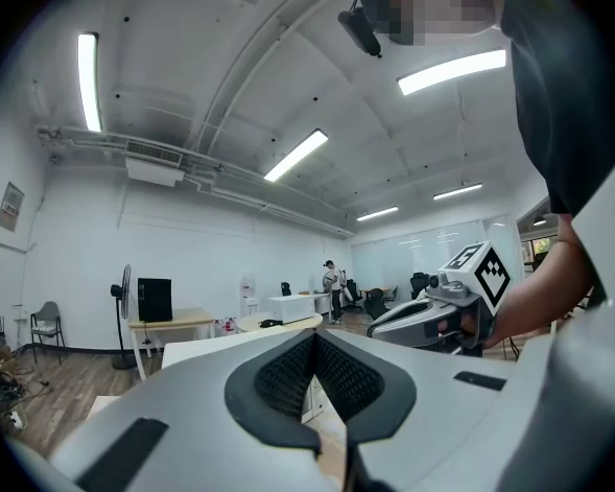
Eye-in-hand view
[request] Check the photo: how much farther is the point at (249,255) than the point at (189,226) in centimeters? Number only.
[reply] 72
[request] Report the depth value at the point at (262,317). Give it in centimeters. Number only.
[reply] 190
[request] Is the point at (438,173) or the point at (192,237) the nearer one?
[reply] point at (192,237)
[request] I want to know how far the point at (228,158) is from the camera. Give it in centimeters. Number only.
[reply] 277
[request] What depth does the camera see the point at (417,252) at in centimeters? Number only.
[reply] 416
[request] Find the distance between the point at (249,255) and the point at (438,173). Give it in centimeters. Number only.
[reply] 494
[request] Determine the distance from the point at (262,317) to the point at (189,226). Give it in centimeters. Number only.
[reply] 216
